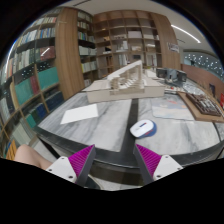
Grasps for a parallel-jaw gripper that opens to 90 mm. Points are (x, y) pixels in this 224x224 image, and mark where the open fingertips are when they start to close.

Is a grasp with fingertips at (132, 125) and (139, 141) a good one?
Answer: Yes

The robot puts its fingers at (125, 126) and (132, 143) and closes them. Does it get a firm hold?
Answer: No

